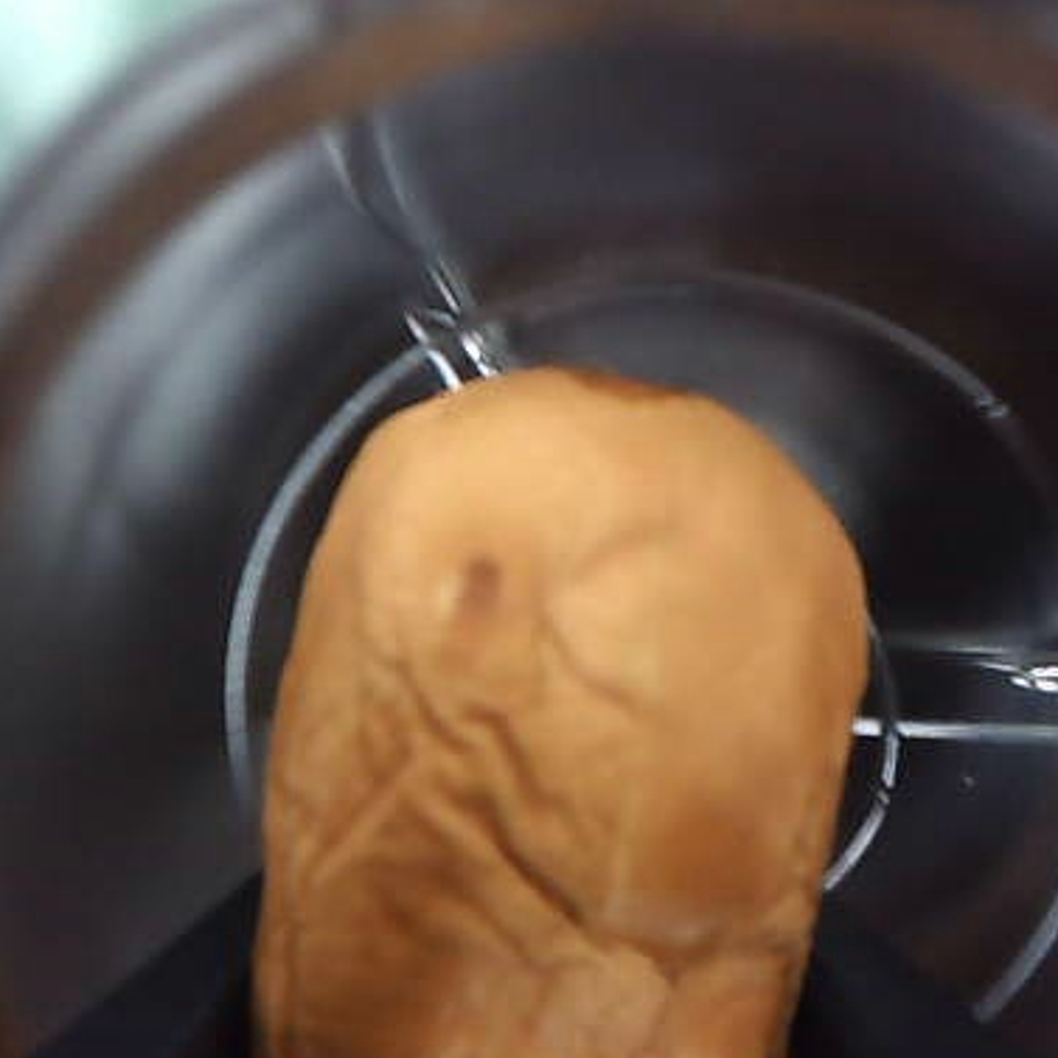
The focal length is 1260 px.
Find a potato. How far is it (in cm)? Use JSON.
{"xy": [557, 770], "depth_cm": 8.1}
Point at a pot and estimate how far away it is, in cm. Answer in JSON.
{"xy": [12, 484], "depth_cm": 14.5}
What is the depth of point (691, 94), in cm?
13.2
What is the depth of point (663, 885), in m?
0.081
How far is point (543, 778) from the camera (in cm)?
8.1
